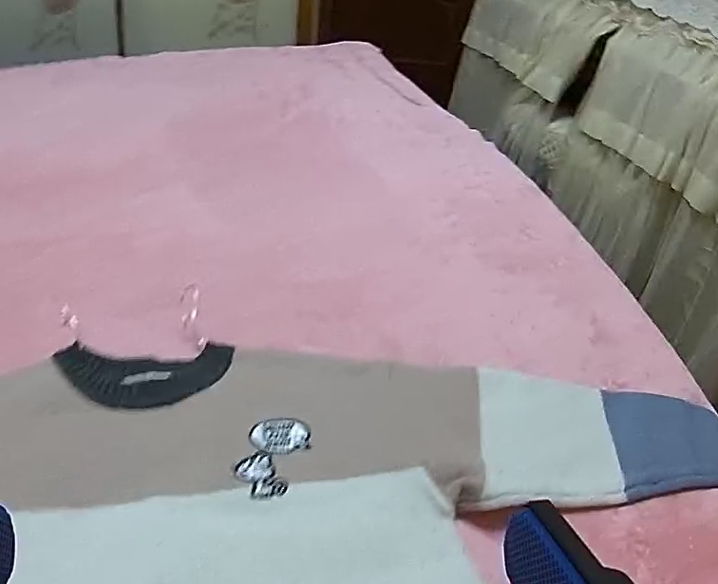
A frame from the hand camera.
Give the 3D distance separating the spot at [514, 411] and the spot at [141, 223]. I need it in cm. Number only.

52.4

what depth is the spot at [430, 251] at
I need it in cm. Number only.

75.1

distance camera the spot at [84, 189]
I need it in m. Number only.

0.813

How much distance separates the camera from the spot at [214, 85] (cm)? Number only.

126.8

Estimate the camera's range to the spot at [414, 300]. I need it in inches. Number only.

26.2

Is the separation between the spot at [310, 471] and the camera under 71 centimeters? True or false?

true

